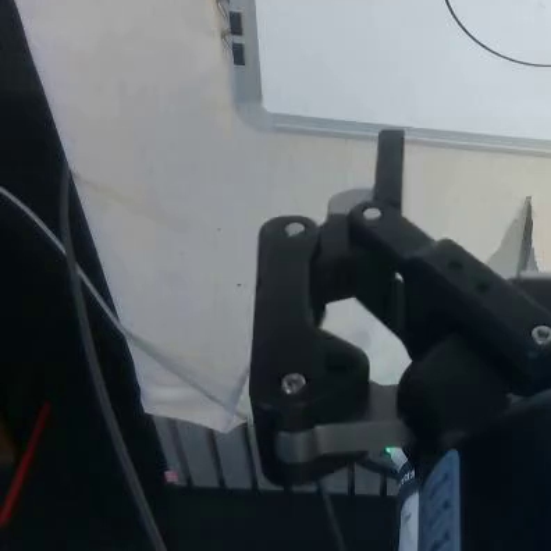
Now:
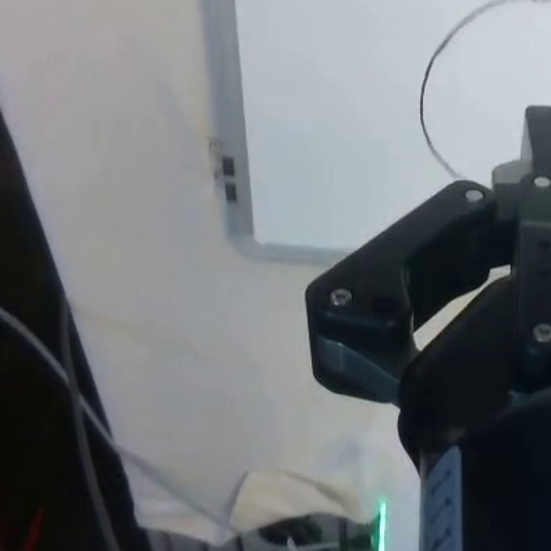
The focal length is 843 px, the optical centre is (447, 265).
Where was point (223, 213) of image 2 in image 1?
[229, 77]
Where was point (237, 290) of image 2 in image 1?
[244, 164]
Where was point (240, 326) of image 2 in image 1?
[246, 204]
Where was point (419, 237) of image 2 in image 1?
moved
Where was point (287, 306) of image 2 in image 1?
[295, 184]
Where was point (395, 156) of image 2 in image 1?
[410, 18]
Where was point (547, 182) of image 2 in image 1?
moved
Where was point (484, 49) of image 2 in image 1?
out of view
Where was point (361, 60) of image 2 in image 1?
out of view
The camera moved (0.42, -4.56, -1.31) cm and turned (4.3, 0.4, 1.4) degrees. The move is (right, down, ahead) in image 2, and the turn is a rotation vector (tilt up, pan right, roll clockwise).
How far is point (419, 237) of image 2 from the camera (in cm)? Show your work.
Match in image 1: it moved, so can't triangulate
Depth ~ 17.3 cm
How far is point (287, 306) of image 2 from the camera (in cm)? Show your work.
Match in image 1: (295, 184)
Lens distortion: small
With the camera's turn undone = (295, 184) rotated by (-4.3, -0.4, -1.4) degrees = (288, 251)
Parallax in y = 251 - 306 = -55 px
Pixels from centre = 251 - 265 = -14 px
Depth = (focal length * move down - pixels from centre * move ahead) / parallax = (843 * (-4.56) - (-14) * (-1.31)) / (-55) = (-3844.08 - 18.34) / (-55) = -3862.42 / (-55) = 70.2 cm
